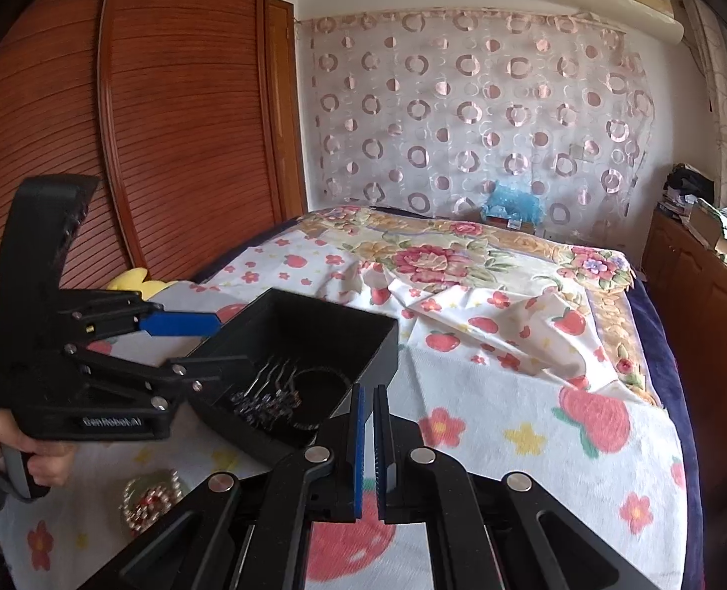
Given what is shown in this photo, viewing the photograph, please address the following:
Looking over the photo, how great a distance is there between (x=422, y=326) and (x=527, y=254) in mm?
616

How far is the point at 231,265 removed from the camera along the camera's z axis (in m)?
0.884

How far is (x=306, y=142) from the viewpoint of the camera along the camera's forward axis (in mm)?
2099

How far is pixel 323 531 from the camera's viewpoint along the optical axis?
0.142m

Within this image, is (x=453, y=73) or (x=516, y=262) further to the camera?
(x=453, y=73)

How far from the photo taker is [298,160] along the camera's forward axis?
213.8 cm

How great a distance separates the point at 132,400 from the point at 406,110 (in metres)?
2.055

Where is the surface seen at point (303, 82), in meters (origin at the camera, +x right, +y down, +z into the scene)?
(-0.445, -1.570, 1.839)

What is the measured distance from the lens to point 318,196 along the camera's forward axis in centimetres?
230.2

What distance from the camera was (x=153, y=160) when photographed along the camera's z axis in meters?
0.721

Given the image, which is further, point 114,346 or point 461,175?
point 461,175

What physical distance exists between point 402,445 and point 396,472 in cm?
1.2

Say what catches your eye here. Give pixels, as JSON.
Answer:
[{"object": "gold beaded bracelet", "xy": [150, 496]}, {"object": "wooden wardrobe", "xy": [121, 132]}, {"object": "box", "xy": [370, 351]}]

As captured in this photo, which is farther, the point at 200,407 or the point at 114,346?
the point at 114,346

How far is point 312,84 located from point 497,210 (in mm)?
1562

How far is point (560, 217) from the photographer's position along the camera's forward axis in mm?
1584

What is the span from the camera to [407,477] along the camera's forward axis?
0.231 feet

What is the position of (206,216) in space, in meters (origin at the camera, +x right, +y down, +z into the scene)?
(-0.563, -0.293, 0.983)
